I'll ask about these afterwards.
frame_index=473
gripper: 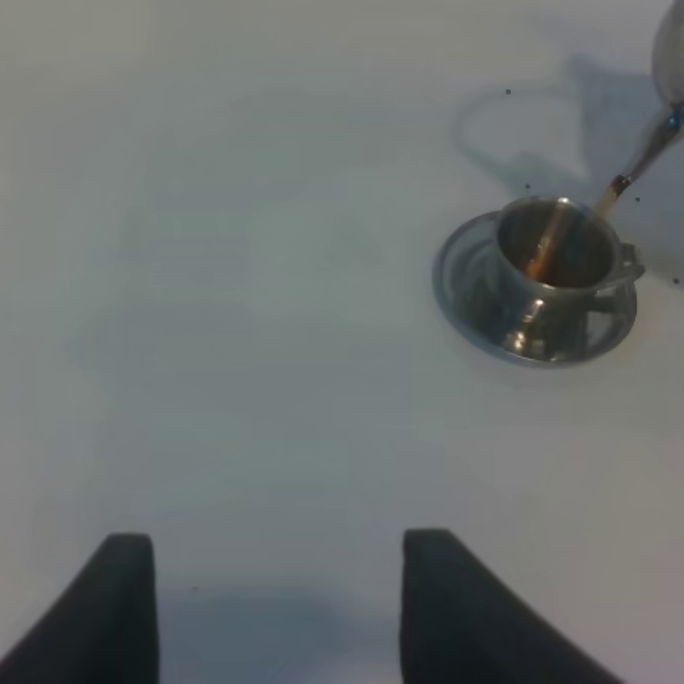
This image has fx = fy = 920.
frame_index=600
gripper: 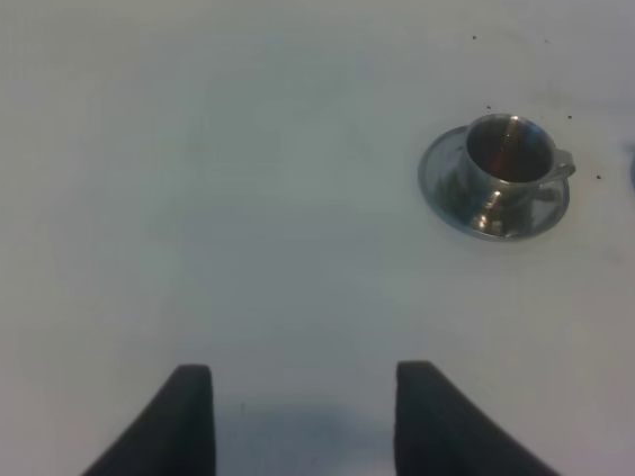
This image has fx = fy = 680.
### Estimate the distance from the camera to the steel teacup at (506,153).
About 16.1 inches from the camera.

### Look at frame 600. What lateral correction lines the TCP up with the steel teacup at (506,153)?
Should be 5.0 inches to the right.

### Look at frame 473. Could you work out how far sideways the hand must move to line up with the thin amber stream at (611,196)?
My estimate is 6.8 inches to the right.

